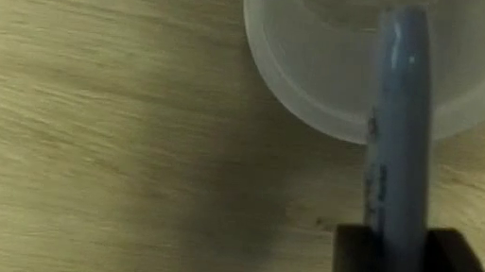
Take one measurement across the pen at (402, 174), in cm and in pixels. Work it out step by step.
Real span ≈ 1.5 cm
Edges: (366, 173), (428, 176)
Span in the image = √((428 − 366)² + (176 − 173)²) = 62 px
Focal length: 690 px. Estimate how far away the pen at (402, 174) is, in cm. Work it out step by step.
Depth = focal length × real span / span in the image = 690 × 1.5 / 62 = 16.7 cm
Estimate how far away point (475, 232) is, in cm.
41.3
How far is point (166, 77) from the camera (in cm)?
34.7
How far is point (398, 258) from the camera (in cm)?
16.0
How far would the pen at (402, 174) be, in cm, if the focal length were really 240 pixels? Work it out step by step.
Depth = focal length × real span / span in the image = 240 × 1.5 / 62 = 5.8 cm
